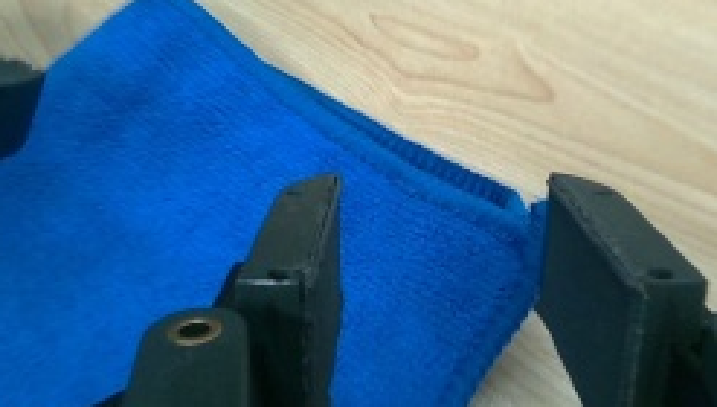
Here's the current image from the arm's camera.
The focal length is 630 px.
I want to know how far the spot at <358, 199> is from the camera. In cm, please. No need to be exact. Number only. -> 15
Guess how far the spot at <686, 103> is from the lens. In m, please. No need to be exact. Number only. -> 0.16
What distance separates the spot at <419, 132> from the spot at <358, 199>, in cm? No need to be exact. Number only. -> 3
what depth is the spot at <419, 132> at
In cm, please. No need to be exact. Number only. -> 17
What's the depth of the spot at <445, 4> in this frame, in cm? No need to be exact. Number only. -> 19
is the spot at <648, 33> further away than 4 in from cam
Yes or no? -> yes
